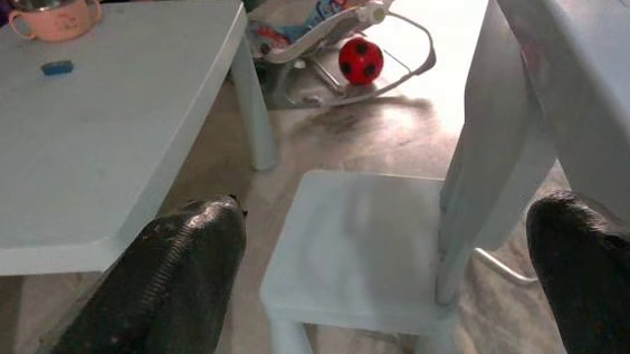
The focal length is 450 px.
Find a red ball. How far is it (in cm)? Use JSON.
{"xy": [361, 58], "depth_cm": 143.3}
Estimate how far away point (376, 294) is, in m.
0.626
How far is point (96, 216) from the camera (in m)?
0.508
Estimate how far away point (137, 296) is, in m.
0.062
